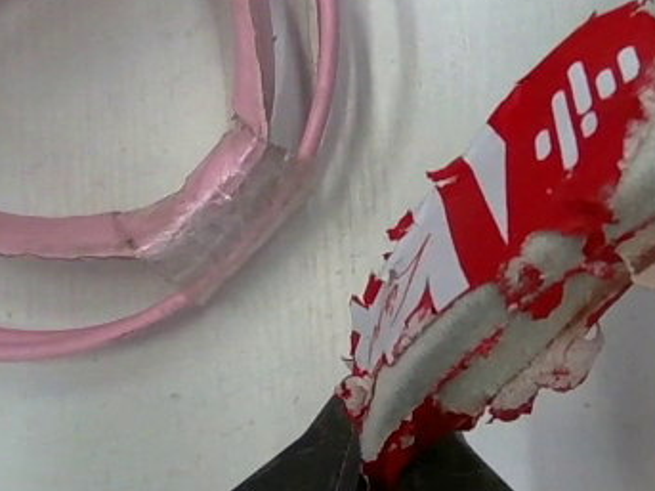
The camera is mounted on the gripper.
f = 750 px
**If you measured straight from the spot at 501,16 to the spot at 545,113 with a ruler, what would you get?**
approx. 17.3 centimetres

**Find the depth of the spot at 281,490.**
approx. 9.0 centimetres

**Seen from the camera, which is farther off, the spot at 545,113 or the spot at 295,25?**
the spot at 295,25

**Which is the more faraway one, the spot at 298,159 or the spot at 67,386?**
the spot at 67,386

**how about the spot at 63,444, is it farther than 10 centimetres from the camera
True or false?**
true

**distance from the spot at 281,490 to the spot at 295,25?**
approx. 18.5 centimetres

